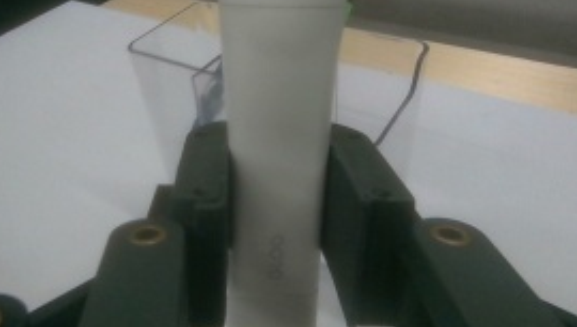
> Give the depth of the upright white tube @ (278,105) relative to the camera. Answer in a sentence.
The upright white tube @ (278,105) appears at a camera distance of 7.9 cm.
> What's the distance from my viewpoint to the surface at (210,110)? Answer in a sentence.
The z-distance from the camera to the surface at (210,110) is 20.9 cm.
> what depth is the surface at (558,3) at
Answer in a sentence.
The range from the camera to the surface at (558,3) is 197.8 cm.
